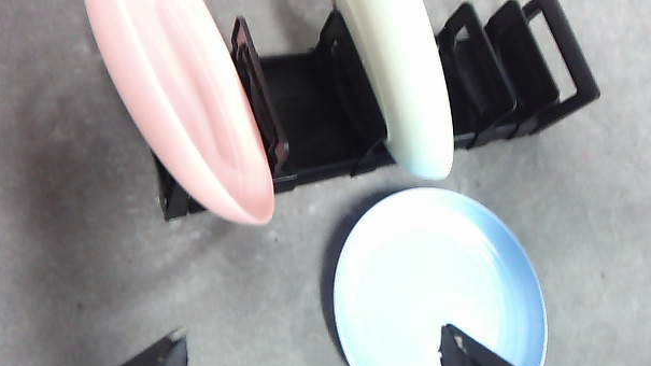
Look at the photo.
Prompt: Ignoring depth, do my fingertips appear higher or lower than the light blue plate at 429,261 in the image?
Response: Lower

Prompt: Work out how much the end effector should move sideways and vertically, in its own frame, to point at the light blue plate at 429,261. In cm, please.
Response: Right by 10.1 centimeters, down by 11.3 centimeters

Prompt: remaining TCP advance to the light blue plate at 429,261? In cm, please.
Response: 29.2 centimeters

